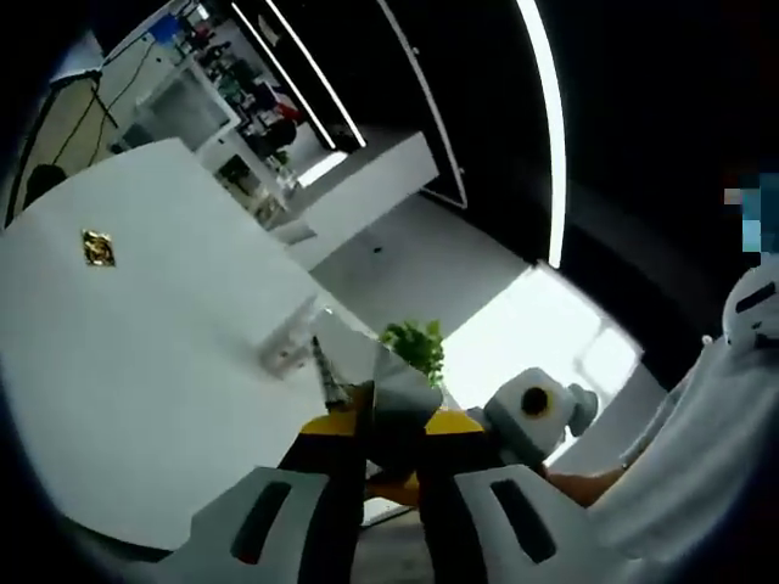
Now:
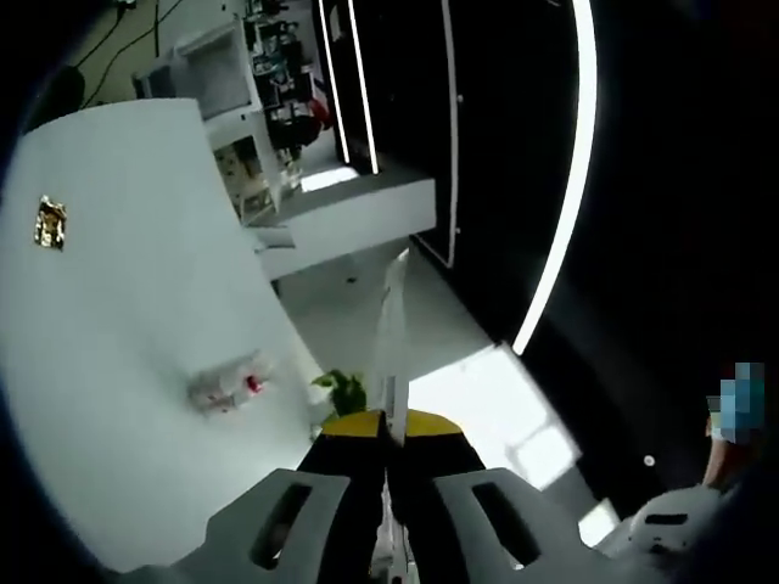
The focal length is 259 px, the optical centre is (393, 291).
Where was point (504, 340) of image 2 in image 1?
[539, 259]
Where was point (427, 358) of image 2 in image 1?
[473, 297]
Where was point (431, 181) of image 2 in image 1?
[419, 135]
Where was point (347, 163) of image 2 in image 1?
[334, 148]
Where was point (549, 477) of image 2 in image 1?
[620, 380]
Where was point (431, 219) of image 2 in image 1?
[432, 169]
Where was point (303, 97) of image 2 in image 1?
[268, 106]
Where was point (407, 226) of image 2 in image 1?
[412, 184]
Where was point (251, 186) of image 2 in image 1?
[253, 200]
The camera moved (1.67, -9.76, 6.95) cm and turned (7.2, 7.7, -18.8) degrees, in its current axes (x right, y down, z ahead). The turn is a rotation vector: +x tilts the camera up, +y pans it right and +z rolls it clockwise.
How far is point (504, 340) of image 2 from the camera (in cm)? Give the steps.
Same point in image 1: (539, 259)
Lens distortion: too large to triangulate
Depth ≈ 291.3 cm
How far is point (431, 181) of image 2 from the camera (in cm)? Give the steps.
Same point in image 1: (419, 135)
Lens distortion: too large to triangulate
Depth ≈ 291.5 cm
